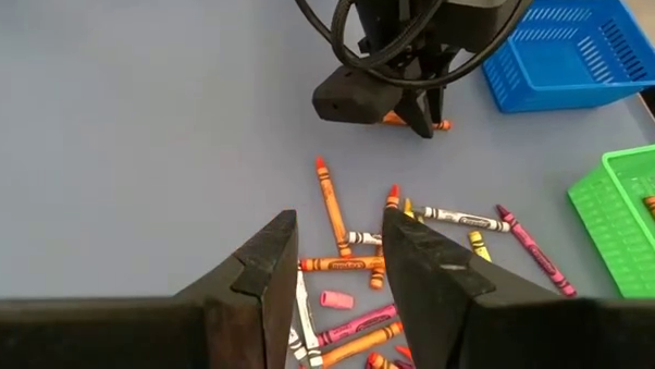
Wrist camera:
Operator: Starting from the centre of the picture, which direction leads toward the green basket seen at (x=607, y=195), left or right?
Robot: right
Operator: If you had to nudge the pink crayon seen at (x=518, y=231) into the gripper's reach, which direction, left or right, in the camera frame would you nudge it?
Robot: left
Operator: If this picture were rotated 180 degrees, would the orange crayon seen at (x=322, y=171) end up to the left or right of the pink crayon seen at (x=518, y=231)?
Robot: right
